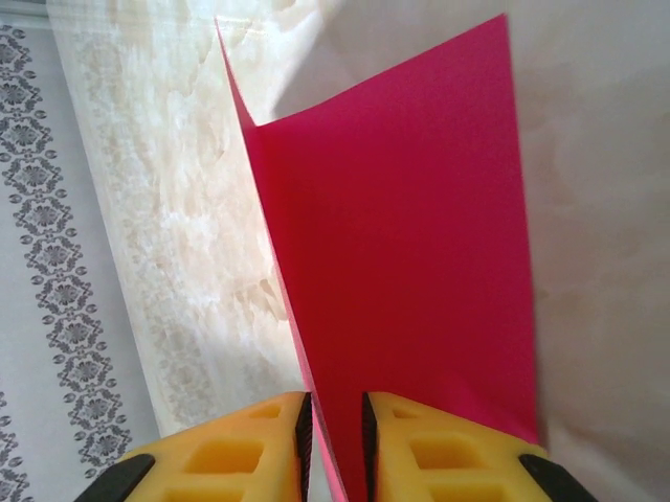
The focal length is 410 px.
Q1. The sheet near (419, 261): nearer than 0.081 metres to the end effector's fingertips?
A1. Yes

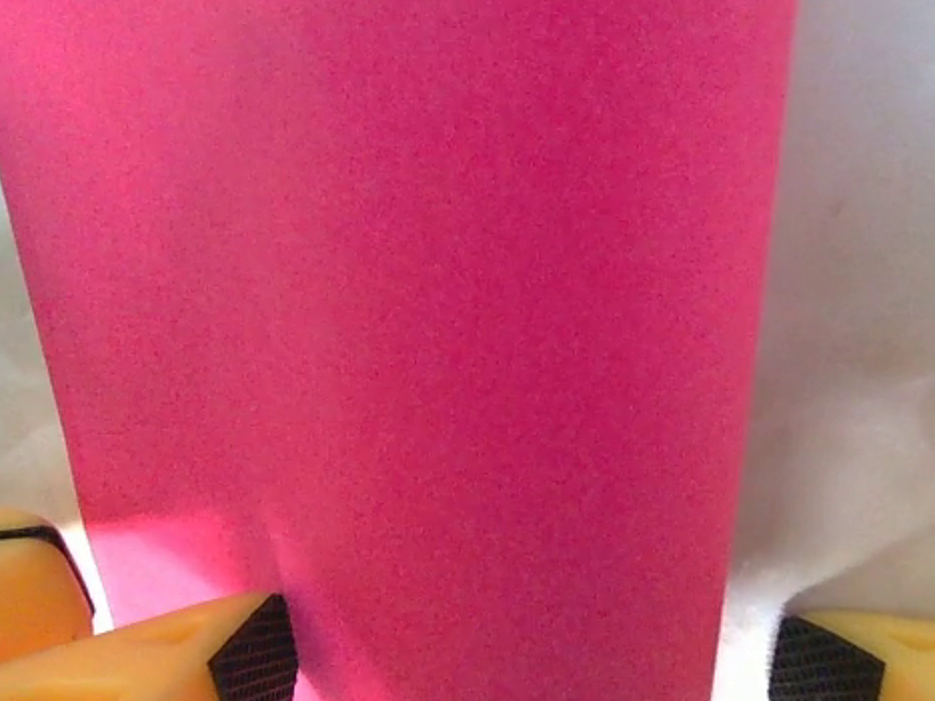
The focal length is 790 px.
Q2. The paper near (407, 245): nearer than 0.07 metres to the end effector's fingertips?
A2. Yes

